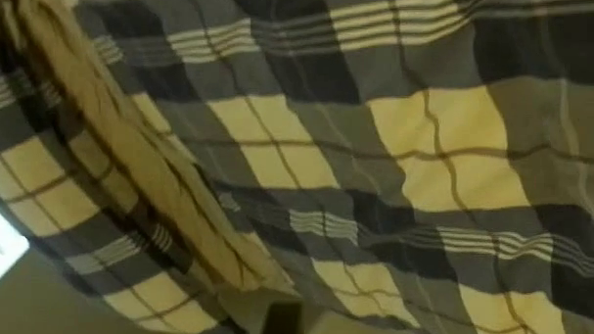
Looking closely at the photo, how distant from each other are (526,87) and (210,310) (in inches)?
31.75

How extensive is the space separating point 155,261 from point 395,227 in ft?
1.613

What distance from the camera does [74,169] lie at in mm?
1136

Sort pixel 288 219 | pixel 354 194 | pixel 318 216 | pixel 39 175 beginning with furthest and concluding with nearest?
pixel 39 175 > pixel 288 219 > pixel 318 216 > pixel 354 194

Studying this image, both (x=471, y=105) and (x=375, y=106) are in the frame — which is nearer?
(x=471, y=105)

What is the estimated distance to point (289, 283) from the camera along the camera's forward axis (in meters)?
1.223

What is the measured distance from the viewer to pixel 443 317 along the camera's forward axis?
36.02 inches

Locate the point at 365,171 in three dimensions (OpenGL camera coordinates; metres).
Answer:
(0.078, -0.006, -0.806)

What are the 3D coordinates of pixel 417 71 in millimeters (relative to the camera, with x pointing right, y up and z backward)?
(107, 84, -636)

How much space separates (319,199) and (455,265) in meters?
0.211

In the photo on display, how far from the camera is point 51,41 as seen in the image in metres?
1.100

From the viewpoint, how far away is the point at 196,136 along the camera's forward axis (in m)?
1.046

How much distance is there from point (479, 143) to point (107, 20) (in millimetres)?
545

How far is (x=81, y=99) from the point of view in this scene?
1139mm

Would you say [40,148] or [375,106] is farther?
[40,148]

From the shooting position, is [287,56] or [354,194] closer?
[287,56]

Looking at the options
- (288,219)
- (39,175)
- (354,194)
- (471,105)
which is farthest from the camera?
(39,175)

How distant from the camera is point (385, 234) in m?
0.877

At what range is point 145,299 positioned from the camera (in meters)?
1.229

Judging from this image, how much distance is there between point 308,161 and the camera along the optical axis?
88.0 cm

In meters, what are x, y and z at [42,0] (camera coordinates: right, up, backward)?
(-0.348, 0.227, -1.058)

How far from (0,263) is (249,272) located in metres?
0.639

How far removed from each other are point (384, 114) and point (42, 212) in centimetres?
68.7
